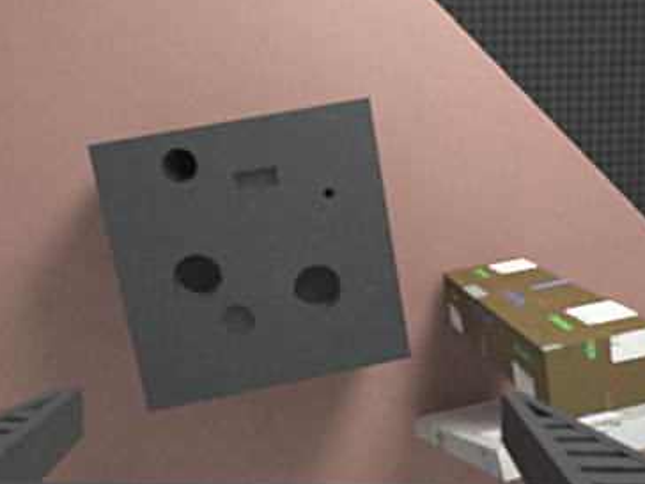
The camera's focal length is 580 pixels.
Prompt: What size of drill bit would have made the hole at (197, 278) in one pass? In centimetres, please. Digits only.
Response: 2.2

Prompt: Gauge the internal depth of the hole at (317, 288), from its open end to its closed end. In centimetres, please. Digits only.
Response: 1.2

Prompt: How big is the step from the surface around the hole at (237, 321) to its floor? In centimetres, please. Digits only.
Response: 0.3

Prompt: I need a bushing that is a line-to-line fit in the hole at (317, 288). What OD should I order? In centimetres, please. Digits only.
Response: 2.3

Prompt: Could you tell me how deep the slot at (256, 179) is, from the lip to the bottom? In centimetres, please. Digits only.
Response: 0.3

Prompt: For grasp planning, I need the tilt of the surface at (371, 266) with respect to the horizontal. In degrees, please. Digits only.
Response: 0

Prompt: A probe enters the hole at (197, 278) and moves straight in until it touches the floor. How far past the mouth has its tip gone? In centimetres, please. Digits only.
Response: 1.4

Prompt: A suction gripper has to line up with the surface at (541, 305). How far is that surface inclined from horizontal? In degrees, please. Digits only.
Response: 90

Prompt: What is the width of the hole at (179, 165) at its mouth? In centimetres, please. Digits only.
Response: 1.6

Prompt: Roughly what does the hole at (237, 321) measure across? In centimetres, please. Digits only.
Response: 1.6

